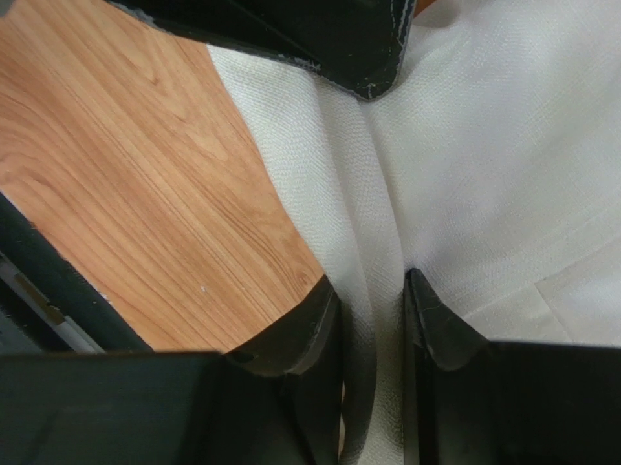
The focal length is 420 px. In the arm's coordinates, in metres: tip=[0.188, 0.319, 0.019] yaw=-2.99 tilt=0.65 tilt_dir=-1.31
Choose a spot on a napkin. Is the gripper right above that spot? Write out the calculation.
Napkin: pixel (594, 146)
Where the gripper would land: (369, 279)
Error right in the image ≈ 0.075 m
Error up in the image ≈ 0.046 m
Image right, in the arm's axes = (cos(yaw), sin(yaw)) = (cos(-2.99), sin(-2.99)) = (-0.989, -0.151)
Image up, in the arm's axes = (-sin(yaw), cos(yaw)) = (0.151, -0.989)
Move = error right × image right + error up × image up = 0.075 × (-0.989, -0.151) + 0.046 × (0.151, -0.989) = (-0.067, -0.057) m
Target = tip + move = (0.188, 0.319) + (-0.067, -0.057) = (0.121, 0.262) m
Distance to move = √((-0.067)² + (-0.057)²) = 0.088 m
Lined up (within 0.02 m)? 0.088 ≥ 0.02, so no
